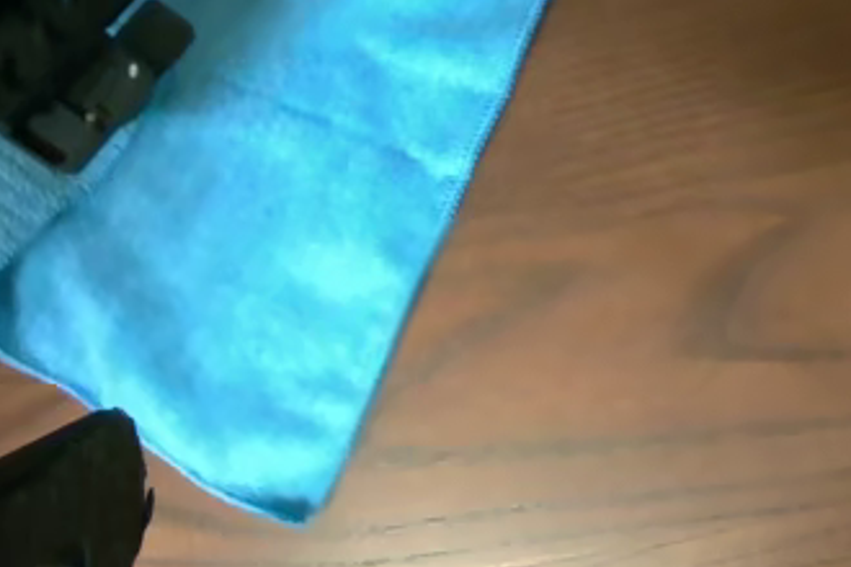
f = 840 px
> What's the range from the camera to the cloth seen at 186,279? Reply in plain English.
Somewhere near 33.6 cm.
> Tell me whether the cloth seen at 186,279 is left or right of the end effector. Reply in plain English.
For the cloth seen at 186,279, it's left.
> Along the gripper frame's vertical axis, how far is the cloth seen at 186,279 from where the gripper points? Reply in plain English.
You'd move 10.3 cm down.
